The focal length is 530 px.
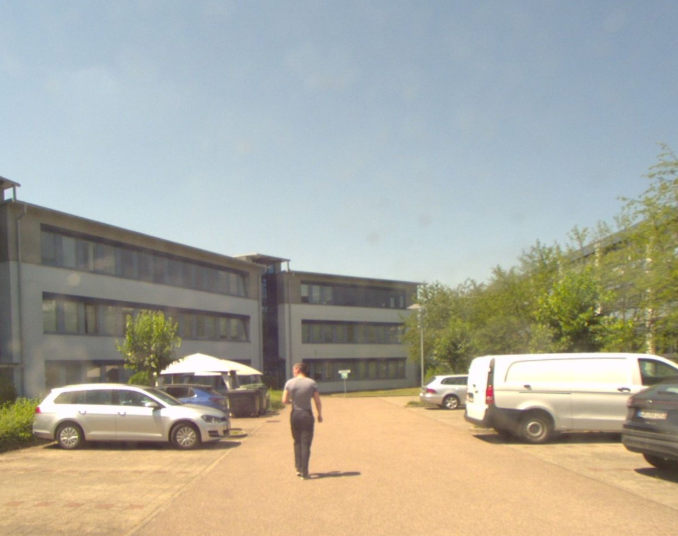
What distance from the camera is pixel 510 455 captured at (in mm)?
10390

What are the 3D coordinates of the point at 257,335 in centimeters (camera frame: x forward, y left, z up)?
(3844, 618, -485)

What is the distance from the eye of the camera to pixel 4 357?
70.4ft

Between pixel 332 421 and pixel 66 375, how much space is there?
1414 cm

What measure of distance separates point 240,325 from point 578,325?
27240 millimetres

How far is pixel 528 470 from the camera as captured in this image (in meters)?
8.85

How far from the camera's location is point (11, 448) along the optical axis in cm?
1041

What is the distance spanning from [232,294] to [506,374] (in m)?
28.0

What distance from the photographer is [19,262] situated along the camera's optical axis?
22159 millimetres

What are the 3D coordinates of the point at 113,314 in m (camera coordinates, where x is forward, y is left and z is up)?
(27.13, 12.23, -2.30)

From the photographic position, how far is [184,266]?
3293 cm

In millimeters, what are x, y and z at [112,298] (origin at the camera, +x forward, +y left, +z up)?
(26860, 12104, -1448)

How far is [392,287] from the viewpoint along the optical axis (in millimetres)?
50414

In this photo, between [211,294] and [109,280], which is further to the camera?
[211,294]

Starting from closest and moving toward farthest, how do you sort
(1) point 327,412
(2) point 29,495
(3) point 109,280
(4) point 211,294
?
(2) point 29,495 → (1) point 327,412 → (3) point 109,280 → (4) point 211,294

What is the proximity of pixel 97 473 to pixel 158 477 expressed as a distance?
4.12 feet

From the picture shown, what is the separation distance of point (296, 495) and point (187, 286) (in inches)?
1096

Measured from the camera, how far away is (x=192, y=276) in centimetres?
3330

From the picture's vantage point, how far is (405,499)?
6759 millimetres

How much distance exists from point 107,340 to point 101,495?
2114 centimetres

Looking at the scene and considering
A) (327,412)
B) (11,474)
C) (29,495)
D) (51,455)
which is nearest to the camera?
(29,495)

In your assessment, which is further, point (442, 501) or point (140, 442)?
point (140, 442)

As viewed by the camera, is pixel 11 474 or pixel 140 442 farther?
pixel 140 442
